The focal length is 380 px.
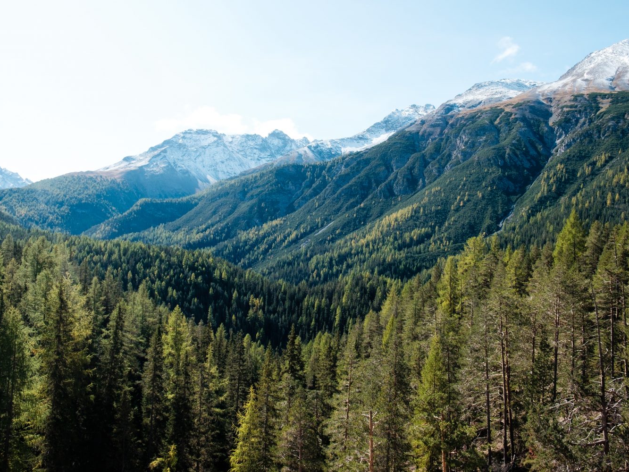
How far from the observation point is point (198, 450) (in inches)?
1741

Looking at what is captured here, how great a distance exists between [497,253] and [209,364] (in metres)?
54.9

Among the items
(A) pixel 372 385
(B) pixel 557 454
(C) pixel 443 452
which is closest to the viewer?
(B) pixel 557 454

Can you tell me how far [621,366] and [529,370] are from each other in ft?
21.7

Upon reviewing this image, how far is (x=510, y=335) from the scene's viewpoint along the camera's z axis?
31579 millimetres

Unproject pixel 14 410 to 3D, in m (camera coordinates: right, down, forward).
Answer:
(-24.44, 14.21, 30.86)

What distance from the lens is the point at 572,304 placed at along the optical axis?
3160cm

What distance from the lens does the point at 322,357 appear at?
62.7 meters

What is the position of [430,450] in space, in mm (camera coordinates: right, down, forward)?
(8659, 16049, 28493)

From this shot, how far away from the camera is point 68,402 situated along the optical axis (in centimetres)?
3338

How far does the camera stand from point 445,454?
92.1ft

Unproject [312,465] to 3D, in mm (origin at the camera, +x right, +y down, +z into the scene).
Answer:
(-233, 22219, 36930)

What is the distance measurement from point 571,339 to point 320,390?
34.7m

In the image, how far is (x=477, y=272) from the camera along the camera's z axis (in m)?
57.2

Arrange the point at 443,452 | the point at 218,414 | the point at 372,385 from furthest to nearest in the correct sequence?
the point at 218,414 > the point at 372,385 > the point at 443,452

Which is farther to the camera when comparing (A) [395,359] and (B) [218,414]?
(B) [218,414]

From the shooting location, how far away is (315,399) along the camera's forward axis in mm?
47808

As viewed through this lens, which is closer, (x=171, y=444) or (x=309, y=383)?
(x=171, y=444)

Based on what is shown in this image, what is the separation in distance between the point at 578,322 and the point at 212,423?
4446 cm

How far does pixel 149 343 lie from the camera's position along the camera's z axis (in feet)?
206

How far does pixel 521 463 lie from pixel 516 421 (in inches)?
171

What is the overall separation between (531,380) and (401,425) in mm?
11357

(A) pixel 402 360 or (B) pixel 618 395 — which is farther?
(A) pixel 402 360
